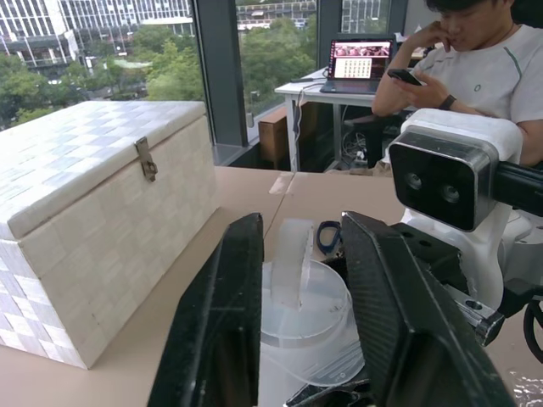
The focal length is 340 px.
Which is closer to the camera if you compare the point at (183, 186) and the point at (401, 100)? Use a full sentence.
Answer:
Weighing the point at (183, 186) against the point at (401, 100) for camera distance, the nearer is the point at (183, 186).
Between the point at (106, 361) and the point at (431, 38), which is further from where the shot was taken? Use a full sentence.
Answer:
Of the two, the point at (431, 38) and the point at (106, 361), the farther is the point at (431, 38).
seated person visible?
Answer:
yep
